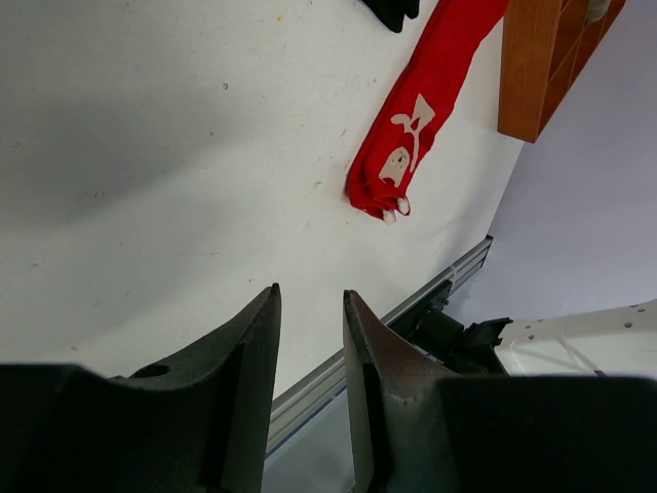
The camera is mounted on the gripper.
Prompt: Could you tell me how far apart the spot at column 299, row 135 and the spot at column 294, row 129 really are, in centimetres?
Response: 0.6 centimetres

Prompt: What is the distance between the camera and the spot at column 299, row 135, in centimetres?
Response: 24.0 centimetres

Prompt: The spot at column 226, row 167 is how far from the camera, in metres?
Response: 0.209 metres

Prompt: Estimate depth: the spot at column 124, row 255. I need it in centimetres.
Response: 18.7 centimetres

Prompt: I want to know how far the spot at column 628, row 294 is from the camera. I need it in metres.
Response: 0.660 metres

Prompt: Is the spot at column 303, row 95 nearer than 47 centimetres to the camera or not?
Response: yes

